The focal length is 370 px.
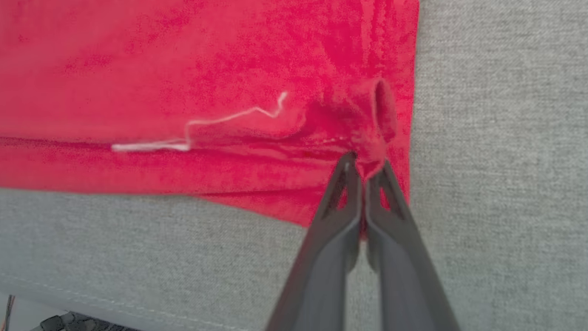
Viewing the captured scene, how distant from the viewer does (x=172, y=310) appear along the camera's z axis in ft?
0.571

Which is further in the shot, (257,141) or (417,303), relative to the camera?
(257,141)

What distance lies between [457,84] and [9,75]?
228 millimetres

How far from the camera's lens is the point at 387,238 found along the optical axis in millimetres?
74

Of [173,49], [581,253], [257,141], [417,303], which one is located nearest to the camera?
[417,303]

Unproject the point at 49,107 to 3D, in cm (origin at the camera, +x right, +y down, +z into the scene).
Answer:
(-12.1, -2.9, 19.5)

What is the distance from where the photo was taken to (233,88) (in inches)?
6.06

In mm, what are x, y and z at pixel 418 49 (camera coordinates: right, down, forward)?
(46, -43, 126)

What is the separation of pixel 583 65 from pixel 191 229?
0.163 m

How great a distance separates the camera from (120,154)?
17.9 centimetres

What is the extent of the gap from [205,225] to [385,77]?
9.7cm

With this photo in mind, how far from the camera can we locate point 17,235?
219mm

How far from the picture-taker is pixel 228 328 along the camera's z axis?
6.34 inches

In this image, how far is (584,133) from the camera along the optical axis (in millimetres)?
104

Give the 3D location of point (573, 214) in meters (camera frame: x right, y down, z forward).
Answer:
(0.089, 0.016, 0.106)

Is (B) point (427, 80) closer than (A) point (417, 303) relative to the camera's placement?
No

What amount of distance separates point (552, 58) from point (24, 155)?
249 mm

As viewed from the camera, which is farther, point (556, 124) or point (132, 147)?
point (132, 147)

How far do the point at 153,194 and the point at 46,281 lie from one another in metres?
0.088

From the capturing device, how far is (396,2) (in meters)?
0.125

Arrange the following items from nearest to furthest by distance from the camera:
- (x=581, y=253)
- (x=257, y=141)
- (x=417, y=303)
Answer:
(x=417, y=303) < (x=581, y=253) < (x=257, y=141)

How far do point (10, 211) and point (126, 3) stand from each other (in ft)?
0.432

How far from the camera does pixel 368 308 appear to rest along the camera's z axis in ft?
0.437
